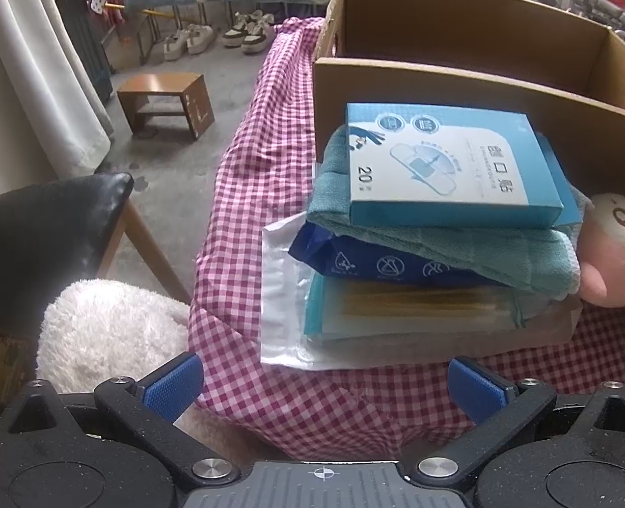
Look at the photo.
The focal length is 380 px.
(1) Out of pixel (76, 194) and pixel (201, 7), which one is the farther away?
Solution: pixel (201, 7)
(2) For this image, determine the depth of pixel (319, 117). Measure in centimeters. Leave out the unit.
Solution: 24.0
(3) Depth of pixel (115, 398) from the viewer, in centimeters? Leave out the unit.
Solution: 8.2
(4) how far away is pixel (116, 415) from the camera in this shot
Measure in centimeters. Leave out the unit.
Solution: 7.5
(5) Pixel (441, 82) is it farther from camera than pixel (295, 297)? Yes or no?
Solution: No.
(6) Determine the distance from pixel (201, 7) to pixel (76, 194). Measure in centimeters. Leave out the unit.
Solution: 165.4
